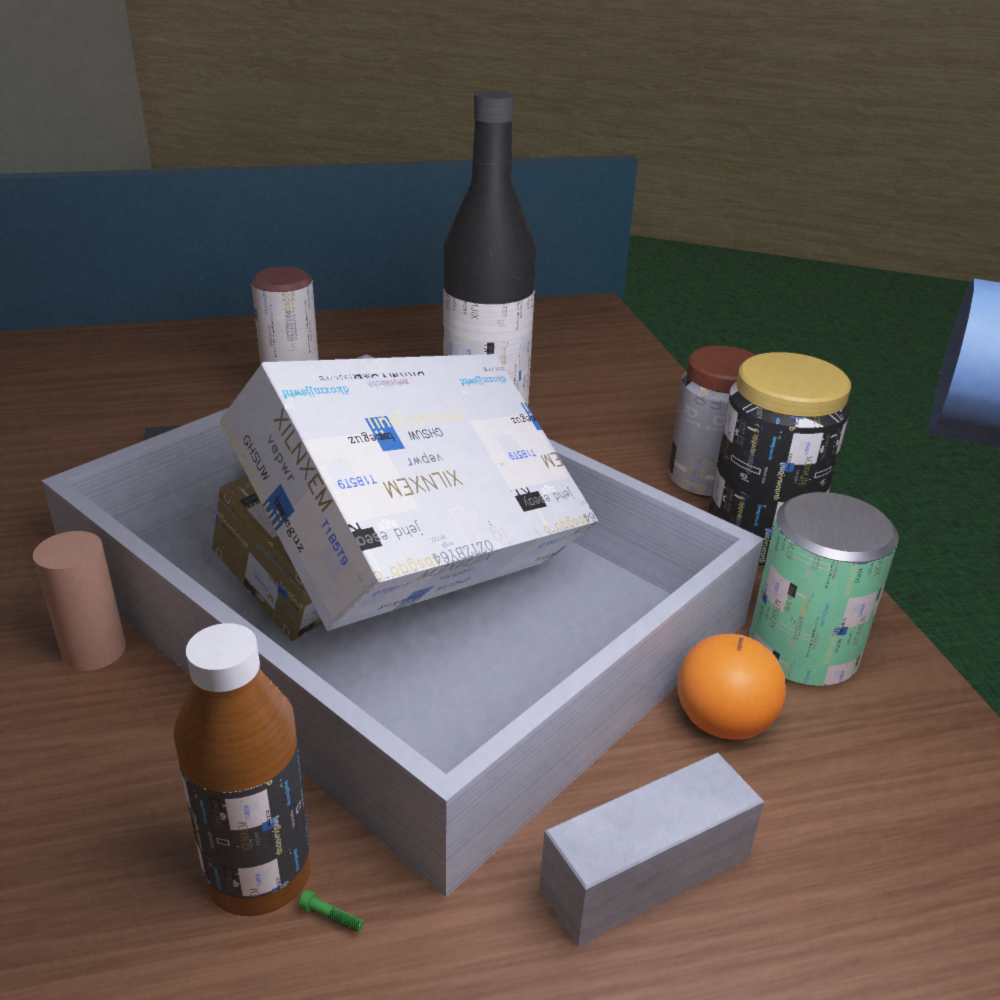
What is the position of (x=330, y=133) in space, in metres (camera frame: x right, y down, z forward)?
(-0.632, -1.365, 3.615)

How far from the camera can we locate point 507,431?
0.663 metres

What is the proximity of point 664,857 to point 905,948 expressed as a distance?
0.433 feet

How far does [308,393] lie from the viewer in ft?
1.832

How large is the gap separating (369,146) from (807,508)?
3.321 metres

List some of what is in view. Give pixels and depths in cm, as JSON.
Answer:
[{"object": "bottle", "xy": [491, 253], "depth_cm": 75.8}, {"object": "can", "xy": [822, 585], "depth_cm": 59.1}]

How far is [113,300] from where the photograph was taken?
3.523 feet

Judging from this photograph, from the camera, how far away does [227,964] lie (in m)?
0.467

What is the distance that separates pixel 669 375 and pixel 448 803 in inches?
25.88

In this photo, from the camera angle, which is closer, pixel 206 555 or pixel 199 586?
pixel 199 586

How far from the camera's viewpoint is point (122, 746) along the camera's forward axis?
0.578m

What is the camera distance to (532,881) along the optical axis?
20.11 inches

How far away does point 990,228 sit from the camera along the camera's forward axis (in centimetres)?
305.5

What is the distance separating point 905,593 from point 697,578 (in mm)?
1322

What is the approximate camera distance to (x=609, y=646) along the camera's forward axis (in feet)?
1.819

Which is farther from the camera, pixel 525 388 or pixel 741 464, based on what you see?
pixel 525 388

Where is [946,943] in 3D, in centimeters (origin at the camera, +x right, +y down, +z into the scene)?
(22.5, 22.3, 48.9)

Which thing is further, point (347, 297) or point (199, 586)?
point (347, 297)
